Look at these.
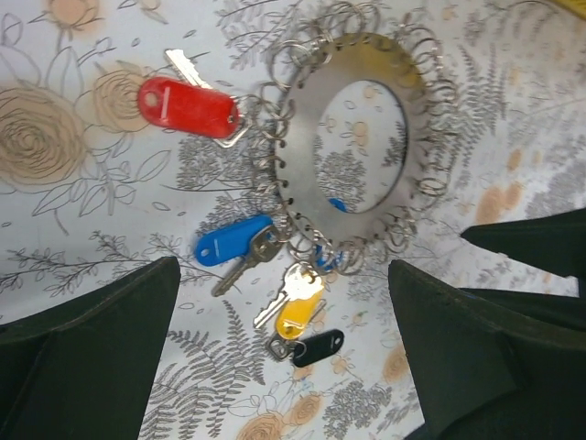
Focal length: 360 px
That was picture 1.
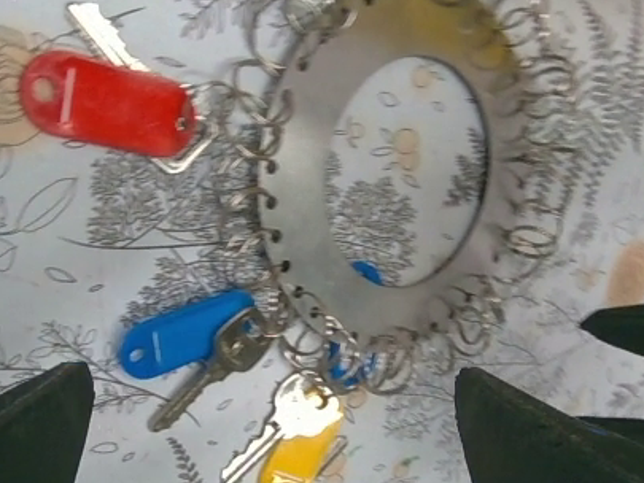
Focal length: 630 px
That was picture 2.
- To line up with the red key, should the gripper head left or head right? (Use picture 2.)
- Left.
